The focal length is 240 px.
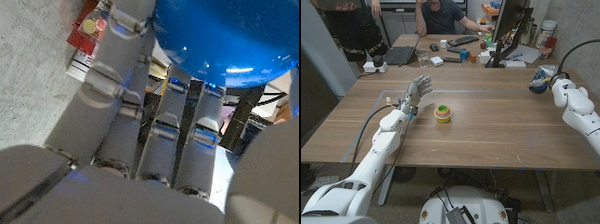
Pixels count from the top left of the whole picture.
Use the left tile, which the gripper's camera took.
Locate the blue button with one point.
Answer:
[230,16]

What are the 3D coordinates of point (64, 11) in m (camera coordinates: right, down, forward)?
(-0.232, -0.266, 0.771)

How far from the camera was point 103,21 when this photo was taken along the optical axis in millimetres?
689

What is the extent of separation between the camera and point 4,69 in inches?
25.99

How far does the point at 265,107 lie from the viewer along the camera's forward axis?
0.588 m

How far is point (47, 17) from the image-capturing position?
2.342 ft

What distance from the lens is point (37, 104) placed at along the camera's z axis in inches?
34.10

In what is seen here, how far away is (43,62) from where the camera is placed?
795 mm

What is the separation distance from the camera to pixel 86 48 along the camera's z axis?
2.642 feet

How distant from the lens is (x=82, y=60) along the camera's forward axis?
2.972 ft

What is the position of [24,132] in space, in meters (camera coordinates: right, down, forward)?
(-0.390, 0.065, 0.875)
